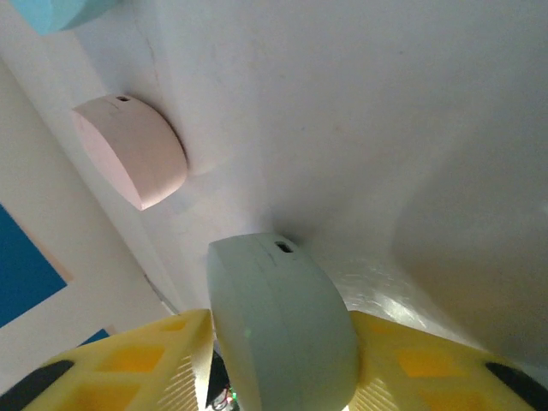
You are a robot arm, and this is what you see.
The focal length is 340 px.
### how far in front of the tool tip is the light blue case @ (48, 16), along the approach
3.0 centimeters

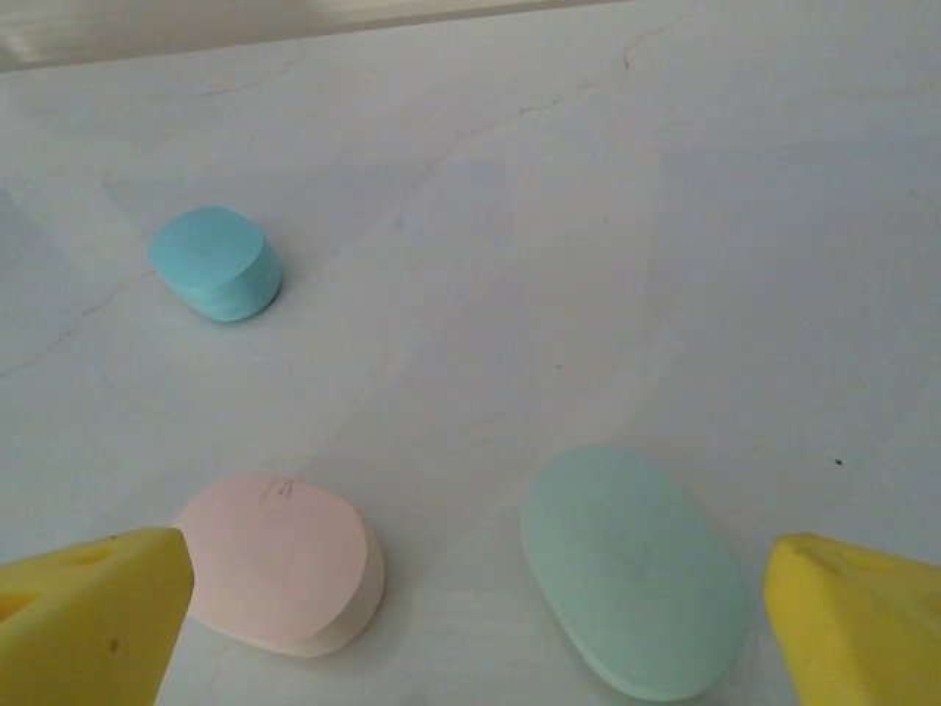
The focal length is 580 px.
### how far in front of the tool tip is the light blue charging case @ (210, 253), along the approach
15.1 centimeters

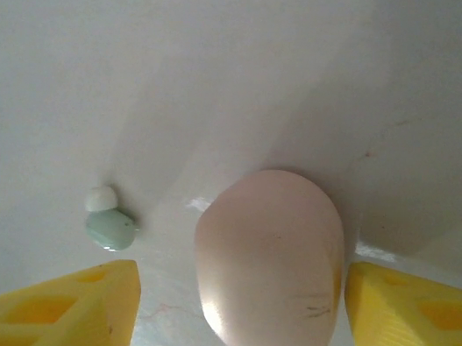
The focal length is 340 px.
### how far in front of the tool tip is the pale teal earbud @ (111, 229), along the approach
3.9 centimeters

